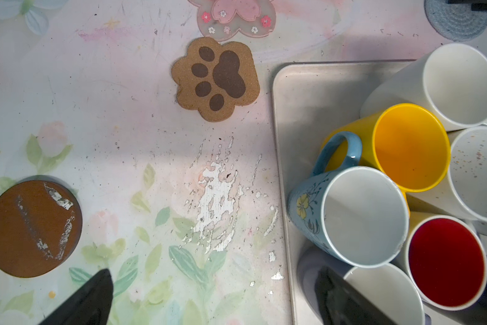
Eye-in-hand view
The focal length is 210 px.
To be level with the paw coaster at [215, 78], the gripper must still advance 254 millimeters.
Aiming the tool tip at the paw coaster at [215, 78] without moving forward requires 5 millimeters to the right and 44 millimeters up.
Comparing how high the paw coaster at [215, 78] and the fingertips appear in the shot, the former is higher.
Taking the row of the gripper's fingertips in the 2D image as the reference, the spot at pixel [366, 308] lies below it.
